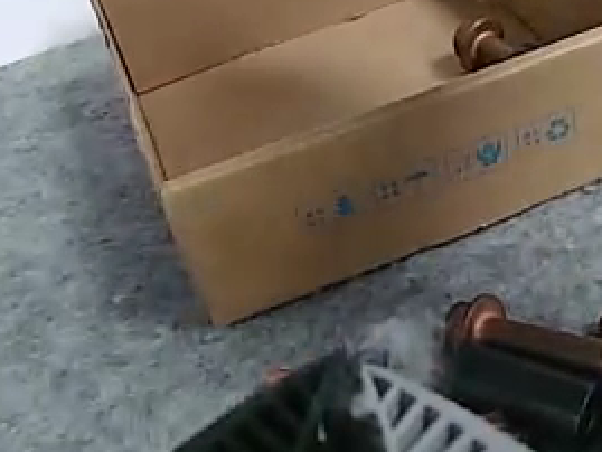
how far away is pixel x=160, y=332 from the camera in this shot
About 30 centimeters.

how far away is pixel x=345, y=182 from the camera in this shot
About 27 centimeters.

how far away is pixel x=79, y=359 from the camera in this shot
About 30 centimeters.

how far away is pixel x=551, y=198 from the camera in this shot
About 30 centimeters.

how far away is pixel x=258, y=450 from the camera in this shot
About 12 centimeters.

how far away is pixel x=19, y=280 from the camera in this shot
About 34 centimeters.

